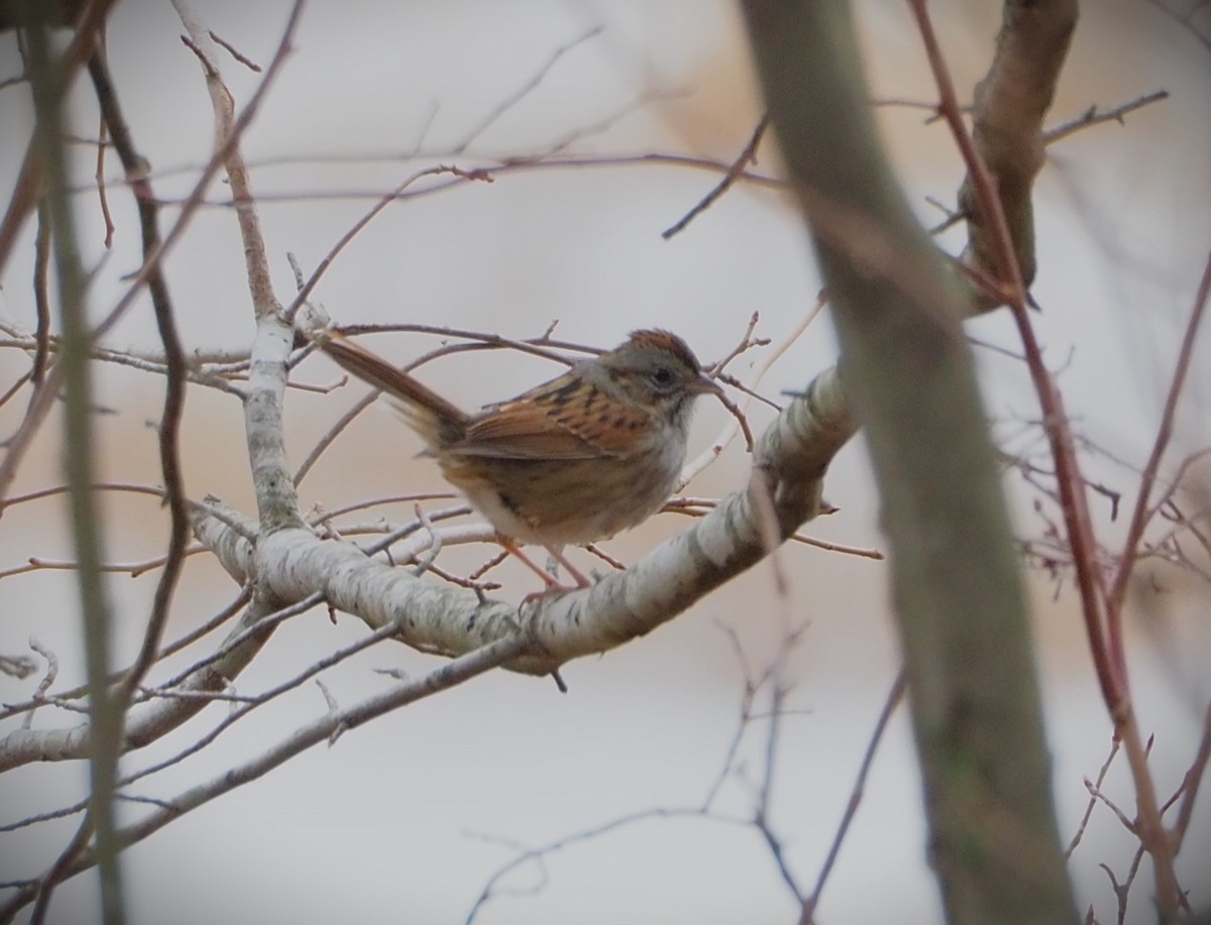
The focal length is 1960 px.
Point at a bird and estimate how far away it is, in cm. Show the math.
Pixel: (557, 441)
Endpoints: (317, 343), (684, 445)
Size in pixels = √((684 − 317)² + (445 − 343)²) = 381 px
Real size ≈ 11.3 cm
Distance from the camera = focal length × real size ÷ size in pixels = 1960 × 11.3 ÷ 381 = 58.1 cm
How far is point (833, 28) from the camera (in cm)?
29.3
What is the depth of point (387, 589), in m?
0.484
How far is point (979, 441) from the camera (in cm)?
29.6
